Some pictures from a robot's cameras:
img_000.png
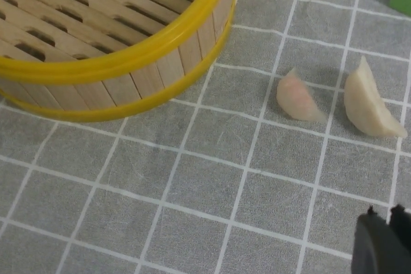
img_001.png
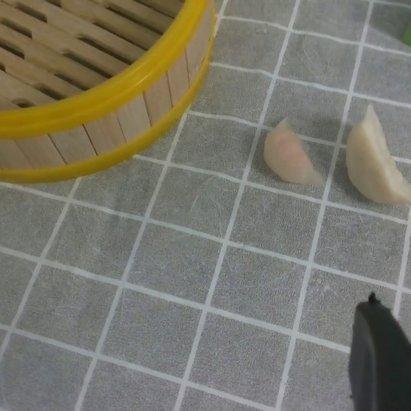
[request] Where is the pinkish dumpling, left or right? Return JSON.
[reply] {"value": "right"}
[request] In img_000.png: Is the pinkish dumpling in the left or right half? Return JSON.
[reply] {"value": "right"}
